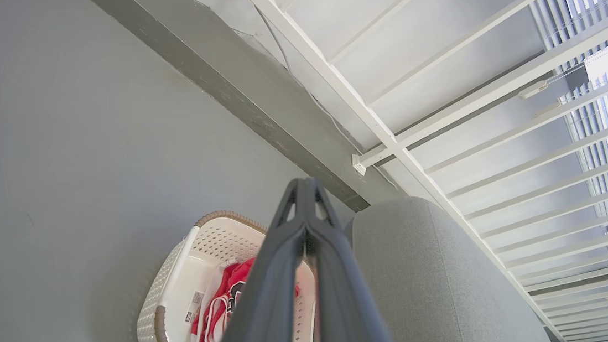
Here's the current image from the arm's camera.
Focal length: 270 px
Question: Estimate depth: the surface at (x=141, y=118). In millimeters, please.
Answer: 554

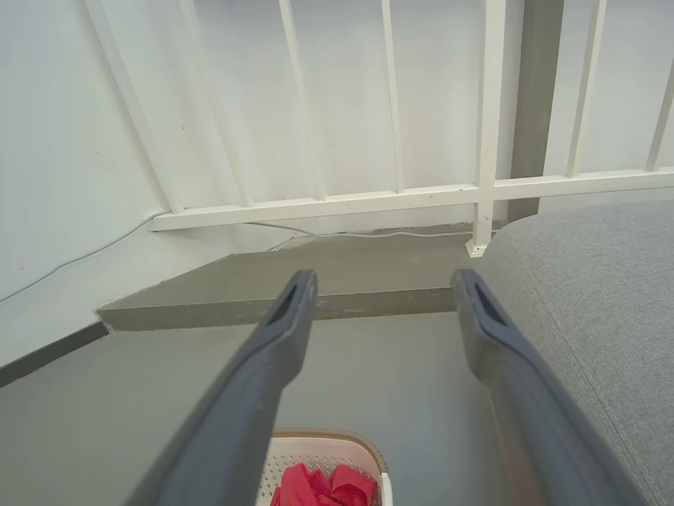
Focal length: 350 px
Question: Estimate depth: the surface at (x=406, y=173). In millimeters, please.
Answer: 1034

